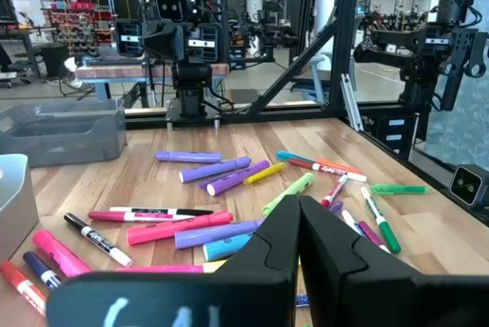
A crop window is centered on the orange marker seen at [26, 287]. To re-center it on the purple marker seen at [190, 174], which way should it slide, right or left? Right
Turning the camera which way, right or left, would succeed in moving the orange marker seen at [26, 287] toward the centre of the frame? Left
